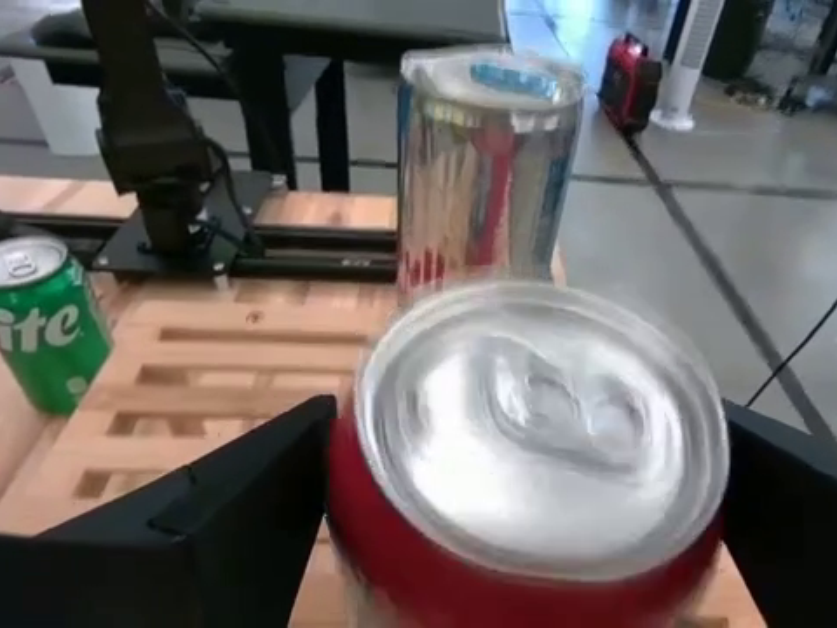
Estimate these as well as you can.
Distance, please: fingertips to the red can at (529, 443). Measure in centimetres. 3.0
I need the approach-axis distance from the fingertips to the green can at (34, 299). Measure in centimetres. 24.1
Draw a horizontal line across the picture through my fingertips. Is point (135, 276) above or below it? above
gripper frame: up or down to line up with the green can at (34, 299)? down
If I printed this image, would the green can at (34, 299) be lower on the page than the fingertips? no
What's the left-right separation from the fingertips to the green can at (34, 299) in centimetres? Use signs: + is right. -28.4
